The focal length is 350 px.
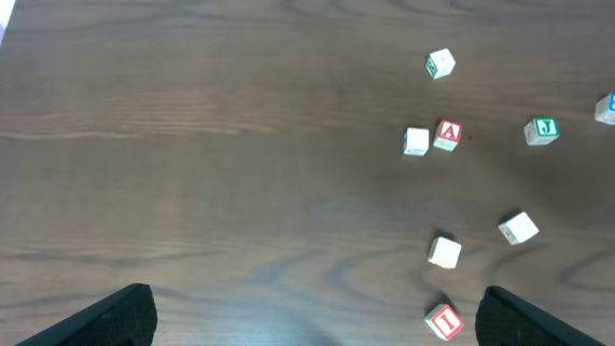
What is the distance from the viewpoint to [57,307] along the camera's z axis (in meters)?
0.480

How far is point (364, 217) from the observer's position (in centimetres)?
49.3

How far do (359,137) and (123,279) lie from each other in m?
0.395

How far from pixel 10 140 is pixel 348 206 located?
556mm

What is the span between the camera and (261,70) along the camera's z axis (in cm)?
58.4

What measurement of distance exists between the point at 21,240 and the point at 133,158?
19.6 cm

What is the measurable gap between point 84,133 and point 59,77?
127 mm

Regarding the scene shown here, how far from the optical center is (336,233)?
488 mm

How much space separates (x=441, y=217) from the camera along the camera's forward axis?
0.486 m

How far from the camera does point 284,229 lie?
495 mm

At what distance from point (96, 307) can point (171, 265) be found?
0.447 m

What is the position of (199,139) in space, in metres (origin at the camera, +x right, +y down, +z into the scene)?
(-0.168, -0.052, 0.550)

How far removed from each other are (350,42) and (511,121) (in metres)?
0.283

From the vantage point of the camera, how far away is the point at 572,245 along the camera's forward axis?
0.462 m

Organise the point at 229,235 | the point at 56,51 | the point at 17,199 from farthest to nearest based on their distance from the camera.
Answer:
1. the point at 56,51
2. the point at 17,199
3. the point at 229,235

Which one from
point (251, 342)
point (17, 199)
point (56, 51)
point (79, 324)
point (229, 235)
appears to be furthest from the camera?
point (56, 51)

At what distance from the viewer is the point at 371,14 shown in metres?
0.608

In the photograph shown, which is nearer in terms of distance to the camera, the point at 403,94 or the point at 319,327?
the point at 319,327

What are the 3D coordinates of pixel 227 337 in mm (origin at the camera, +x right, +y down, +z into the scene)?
(-104, 215, 453)

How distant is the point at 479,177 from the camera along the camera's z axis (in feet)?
1.645

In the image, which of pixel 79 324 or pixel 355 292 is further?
pixel 355 292

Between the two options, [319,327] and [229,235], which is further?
[229,235]

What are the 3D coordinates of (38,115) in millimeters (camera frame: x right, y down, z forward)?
(-447, -95, 584)
